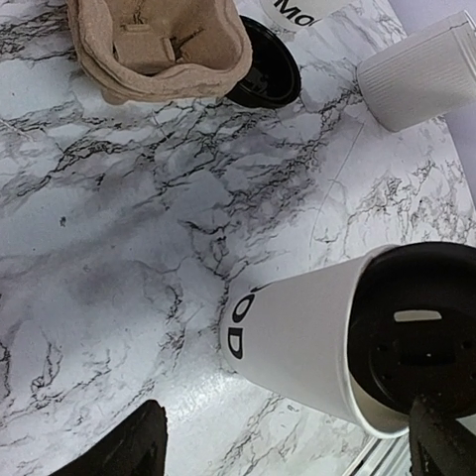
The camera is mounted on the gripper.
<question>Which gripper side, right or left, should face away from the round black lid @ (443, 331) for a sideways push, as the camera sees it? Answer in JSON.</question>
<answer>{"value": "left"}</answer>
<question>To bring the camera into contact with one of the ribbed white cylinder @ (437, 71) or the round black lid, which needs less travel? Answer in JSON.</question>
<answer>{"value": "the round black lid"}</answer>
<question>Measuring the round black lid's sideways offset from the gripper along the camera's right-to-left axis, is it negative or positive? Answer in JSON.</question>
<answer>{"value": "negative"}</answer>
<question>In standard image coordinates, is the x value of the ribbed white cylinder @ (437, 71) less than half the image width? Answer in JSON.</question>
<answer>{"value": "no"}</answer>
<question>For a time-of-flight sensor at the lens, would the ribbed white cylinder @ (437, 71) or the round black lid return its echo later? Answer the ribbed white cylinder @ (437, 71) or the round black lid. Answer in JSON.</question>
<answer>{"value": "the ribbed white cylinder"}</answer>
